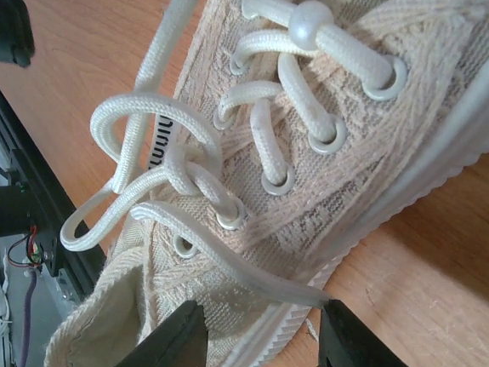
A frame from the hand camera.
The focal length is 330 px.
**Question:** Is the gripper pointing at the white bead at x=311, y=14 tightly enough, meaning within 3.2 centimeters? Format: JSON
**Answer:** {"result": false}

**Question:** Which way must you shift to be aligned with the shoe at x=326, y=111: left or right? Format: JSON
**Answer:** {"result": "right"}

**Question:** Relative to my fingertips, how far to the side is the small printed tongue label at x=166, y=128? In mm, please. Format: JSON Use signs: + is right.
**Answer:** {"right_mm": -31}

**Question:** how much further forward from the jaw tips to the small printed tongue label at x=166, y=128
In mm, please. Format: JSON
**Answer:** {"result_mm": 35}

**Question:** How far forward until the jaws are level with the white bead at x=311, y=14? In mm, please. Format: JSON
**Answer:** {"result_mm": 7}

